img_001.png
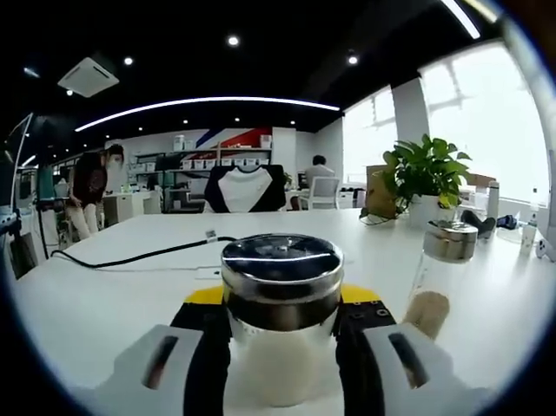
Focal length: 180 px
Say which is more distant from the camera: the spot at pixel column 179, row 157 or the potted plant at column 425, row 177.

the spot at pixel column 179, row 157

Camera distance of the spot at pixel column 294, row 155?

4.88 meters

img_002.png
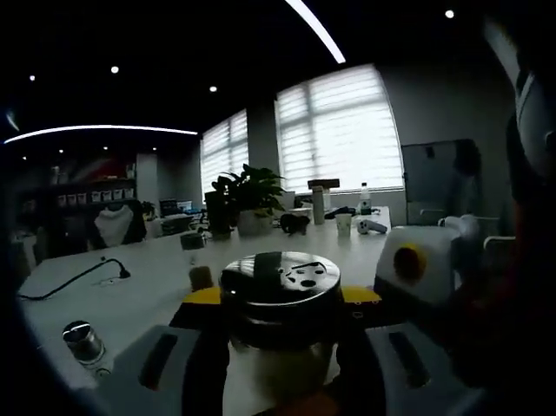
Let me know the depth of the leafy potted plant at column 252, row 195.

0.91 meters

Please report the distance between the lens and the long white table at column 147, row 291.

0.30 meters

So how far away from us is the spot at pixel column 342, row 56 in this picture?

1.55 meters

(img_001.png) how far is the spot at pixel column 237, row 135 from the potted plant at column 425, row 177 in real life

4.90 meters

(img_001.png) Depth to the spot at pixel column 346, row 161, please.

3.76 meters

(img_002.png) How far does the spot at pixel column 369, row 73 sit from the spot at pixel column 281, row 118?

1.52 meters

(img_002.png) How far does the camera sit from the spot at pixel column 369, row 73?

1.74 meters

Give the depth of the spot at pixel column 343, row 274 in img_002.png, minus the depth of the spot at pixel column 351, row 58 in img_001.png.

-1.31 meters

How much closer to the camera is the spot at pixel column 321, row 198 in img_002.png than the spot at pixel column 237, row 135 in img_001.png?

3.61 meters

